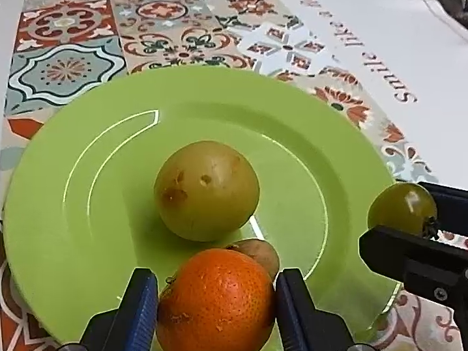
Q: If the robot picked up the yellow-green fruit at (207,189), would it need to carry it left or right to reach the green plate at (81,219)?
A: Left
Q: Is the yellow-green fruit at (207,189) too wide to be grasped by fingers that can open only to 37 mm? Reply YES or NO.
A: YES
